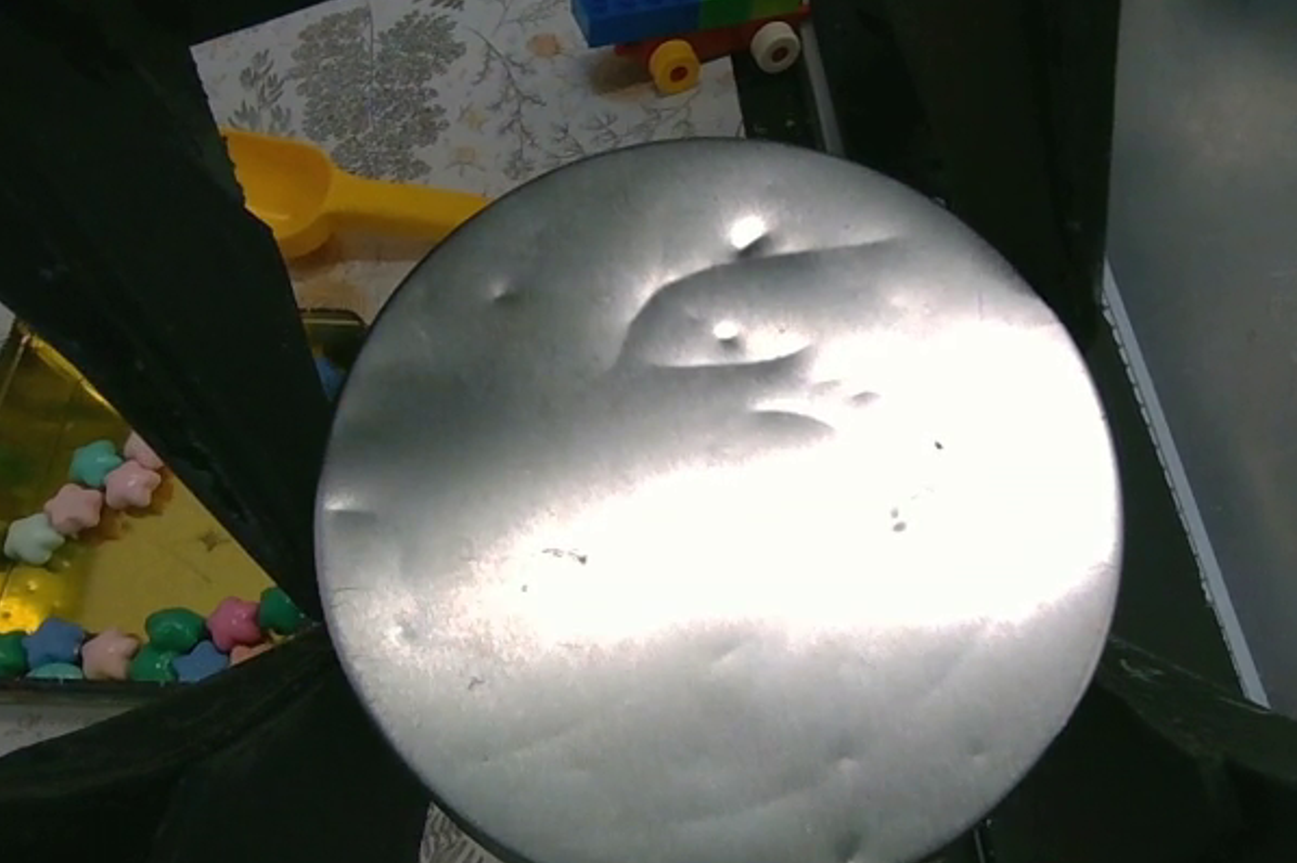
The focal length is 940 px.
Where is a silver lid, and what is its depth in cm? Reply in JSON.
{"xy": [718, 484], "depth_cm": 9.4}
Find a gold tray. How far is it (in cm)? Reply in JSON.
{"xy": [157, 560], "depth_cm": 42.6}
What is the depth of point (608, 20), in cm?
49.8
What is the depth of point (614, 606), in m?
0.089
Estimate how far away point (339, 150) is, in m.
0.529
